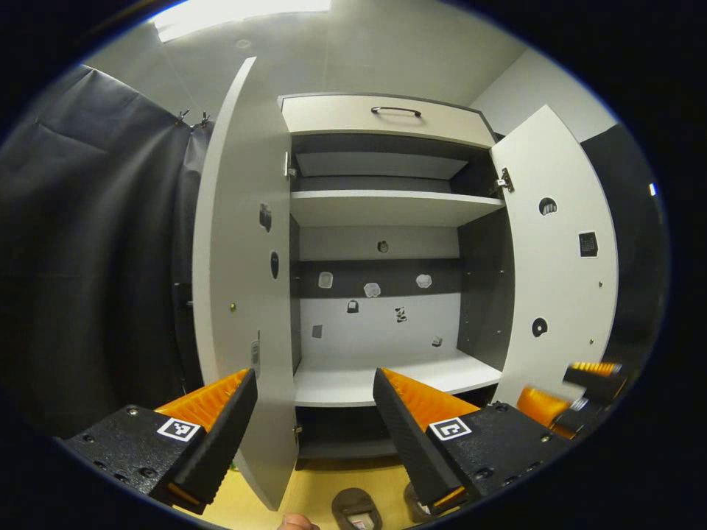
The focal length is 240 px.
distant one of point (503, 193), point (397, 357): point (397, 357)
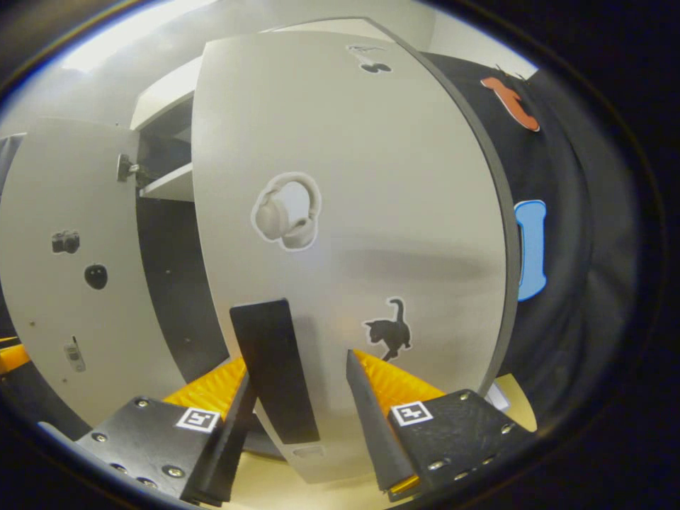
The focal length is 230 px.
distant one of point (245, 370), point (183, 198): point (183, 198)
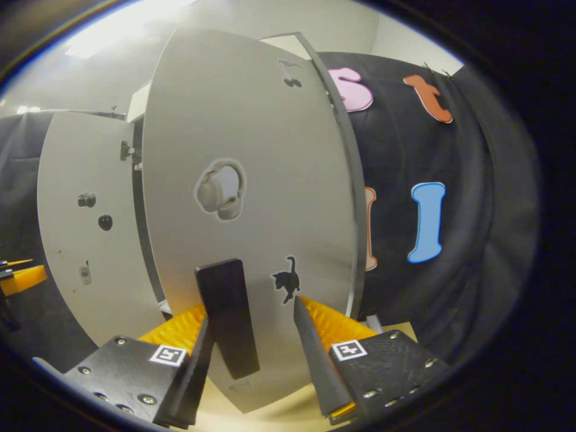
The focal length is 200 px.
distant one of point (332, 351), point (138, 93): point (138, 93)
